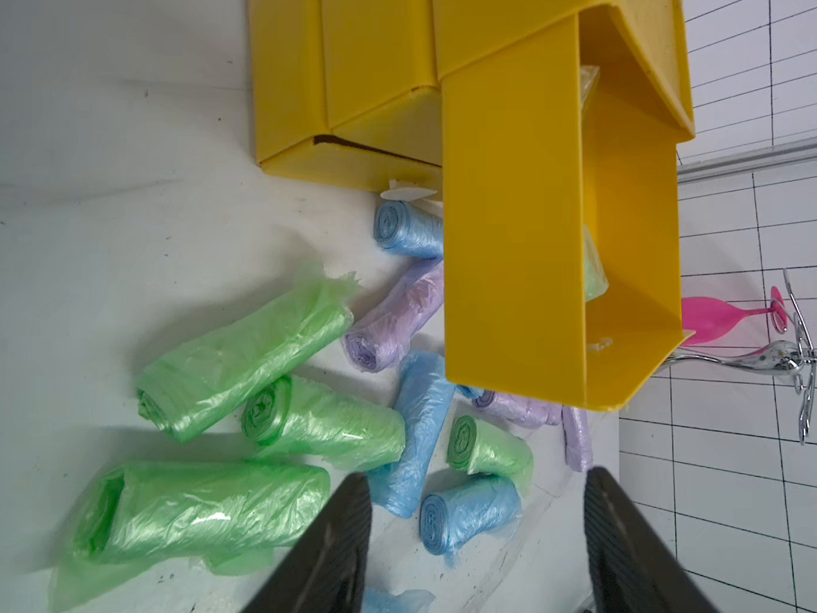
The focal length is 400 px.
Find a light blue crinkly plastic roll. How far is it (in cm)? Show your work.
Location: (470, 510)
Edge pixels: (423, 542), (510, 480)
Apparent size = √((510 - 423)² + (542 - 480)²) = 107 px
Real size ≈ 10.0 cm
Depth = focal length · real size / apparent size = 400 · 10.0 / 107 = 37.4 cm
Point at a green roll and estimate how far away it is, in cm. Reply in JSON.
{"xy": [301, 418], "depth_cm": 22.4}
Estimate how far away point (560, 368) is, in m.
0.129
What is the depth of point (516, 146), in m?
0.139
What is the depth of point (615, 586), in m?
0.075
